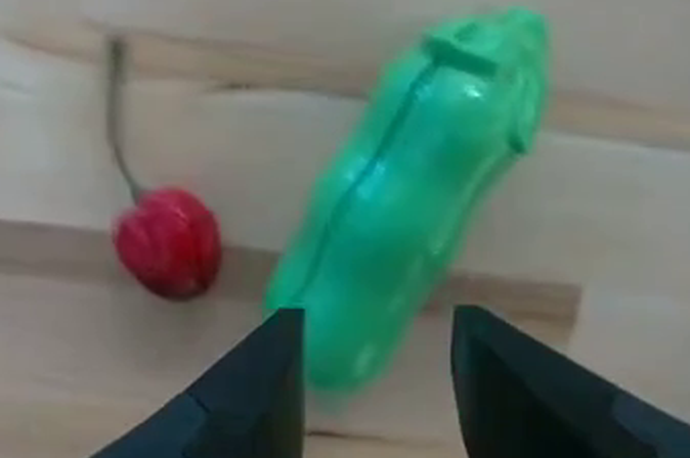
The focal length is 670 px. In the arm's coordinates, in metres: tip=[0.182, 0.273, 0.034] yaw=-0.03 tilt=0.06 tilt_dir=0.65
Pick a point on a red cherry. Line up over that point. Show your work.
Red cherry: pixel (168, 230)
Where the gripper would land: (367, 280)
Error right in the picture ≈ -0.040 m
Error up in the picture ≈ 0.007 m
Picture right, in the arm's axes = (cos(yaw), sin(yaw)) = (cos(-0.03), sin(-0.03)) = (1.000, -0.030)
Picture up, in the arm's axes = (-sin(yaw), cos(yaw)) = (0.030, 1.000)
Move = error right · picture right + error up · picture up = -0.040 · (1.000, -0.030) + 0.007 · (0.030, 1.000) = (-0.040, 0.008) m
New position = tip + move = (0.182, 0.273) + (-0.040, 0.008) = (0.142, 0.281) m
Length of the move = √((-0.040)² + 0.008²) = 0.041 m
Lined up already (within 0.02 m)? 0.041 ≥ 0.02, so no
